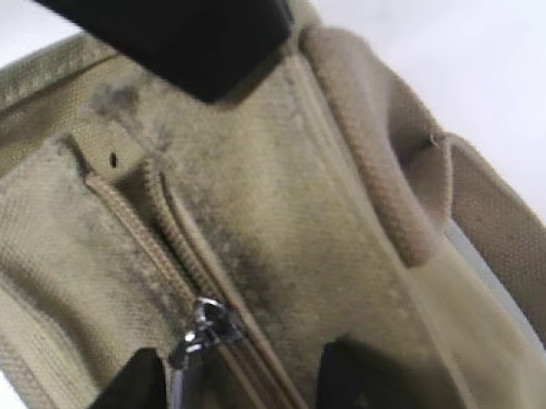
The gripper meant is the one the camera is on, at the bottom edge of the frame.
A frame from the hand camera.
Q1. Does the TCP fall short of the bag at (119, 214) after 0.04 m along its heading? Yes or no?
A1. no

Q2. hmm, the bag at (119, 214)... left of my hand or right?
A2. I'm going with left.

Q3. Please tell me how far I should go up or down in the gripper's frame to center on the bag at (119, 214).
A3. Move the gripper 0.031 m up.

